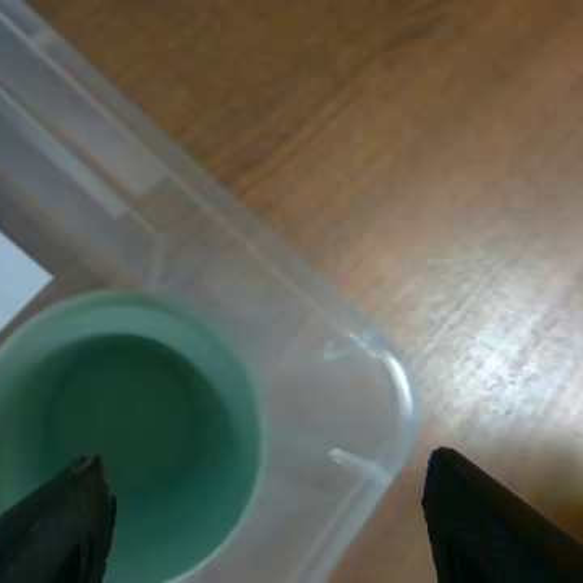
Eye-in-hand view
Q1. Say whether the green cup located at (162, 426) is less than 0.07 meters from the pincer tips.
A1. nope

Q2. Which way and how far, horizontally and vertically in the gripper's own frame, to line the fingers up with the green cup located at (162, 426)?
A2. 0.049 meters left; 0.086 meters down

